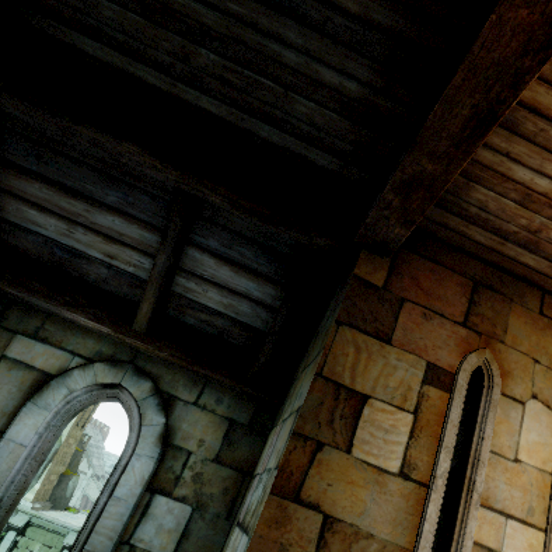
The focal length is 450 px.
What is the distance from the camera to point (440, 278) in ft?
11.9

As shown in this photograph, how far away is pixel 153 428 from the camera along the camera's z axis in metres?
4.50

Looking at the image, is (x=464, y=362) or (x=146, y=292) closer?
(x=464, y=362)

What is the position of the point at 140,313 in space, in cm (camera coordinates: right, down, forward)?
(-126, 38, 452)

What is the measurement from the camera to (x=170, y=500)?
4.27 meters

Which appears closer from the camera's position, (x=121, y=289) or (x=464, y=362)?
(x=464, y=362)

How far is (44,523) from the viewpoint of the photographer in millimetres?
29827

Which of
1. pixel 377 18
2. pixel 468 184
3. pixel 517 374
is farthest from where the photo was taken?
pixel 517 374

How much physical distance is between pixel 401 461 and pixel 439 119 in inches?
87.1

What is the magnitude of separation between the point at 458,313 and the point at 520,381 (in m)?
0.73

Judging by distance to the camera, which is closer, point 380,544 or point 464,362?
point 380,544

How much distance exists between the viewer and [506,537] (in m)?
2.82

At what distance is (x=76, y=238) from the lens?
457 cm

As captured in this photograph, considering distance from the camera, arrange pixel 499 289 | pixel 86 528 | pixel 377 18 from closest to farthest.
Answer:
pixel 377 18
pixel 499 289
pixel 86 528

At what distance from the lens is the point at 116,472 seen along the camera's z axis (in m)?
4.36

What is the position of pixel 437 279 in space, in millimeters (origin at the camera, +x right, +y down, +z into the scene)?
(1371, 34, 3619)

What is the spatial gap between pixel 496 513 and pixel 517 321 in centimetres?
155

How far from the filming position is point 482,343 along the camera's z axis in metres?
3.42

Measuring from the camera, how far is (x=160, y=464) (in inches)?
173

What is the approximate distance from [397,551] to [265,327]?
7.72ft

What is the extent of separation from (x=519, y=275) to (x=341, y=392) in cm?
194

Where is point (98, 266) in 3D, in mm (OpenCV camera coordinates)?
(-1667, -67, 4626)

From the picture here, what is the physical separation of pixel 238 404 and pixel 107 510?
4.87ft
